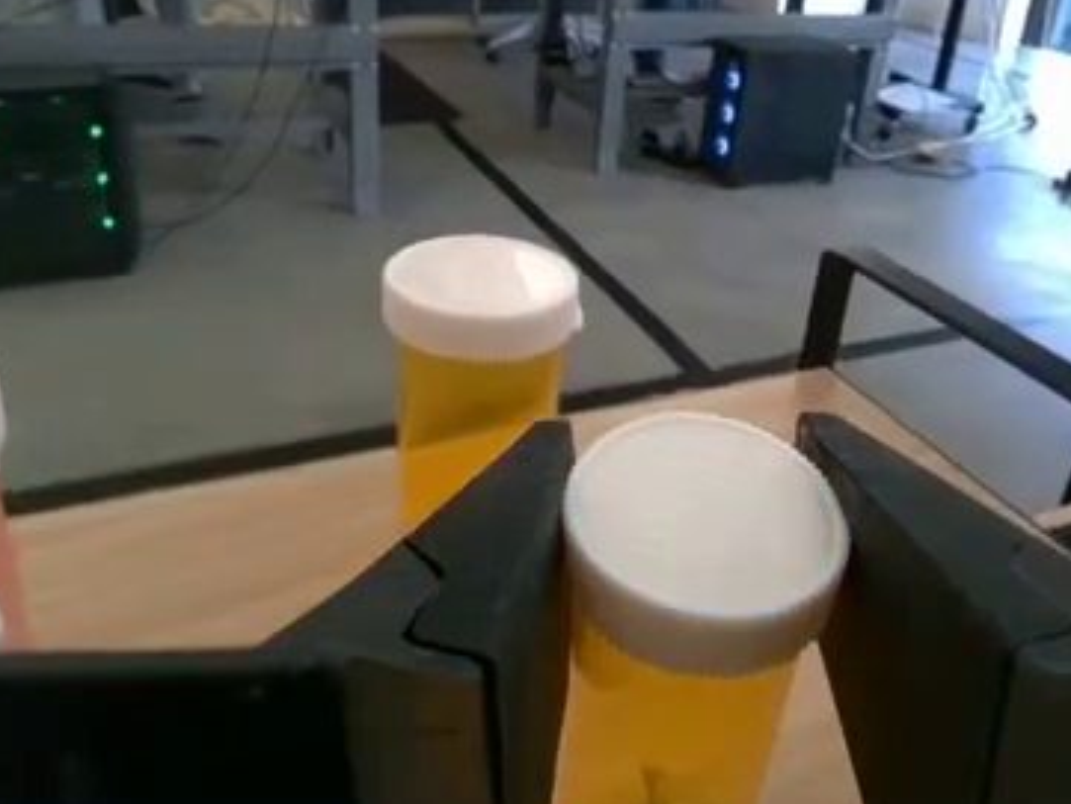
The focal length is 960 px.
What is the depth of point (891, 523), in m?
0.077
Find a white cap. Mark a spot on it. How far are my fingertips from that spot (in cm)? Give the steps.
Where the fingertips would meet: pixel (680, 465), depth ≈ 11.0 cm
White cap: pixel (704, 523), depth ≈ 8.6 cm
Ahead = object depth - fingertip depth = 8.6 - 11.0 = -2.4 cm
Right of the fingertips ≈ 0.0 cm
Down from the fingertips ≈ 0.1 cm
Distance = √(ahead² + right² + down²) = √((-2.4)² + 0.0² + 0.1²) = 2.4 cm
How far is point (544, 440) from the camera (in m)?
0.097
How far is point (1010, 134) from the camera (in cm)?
418.1
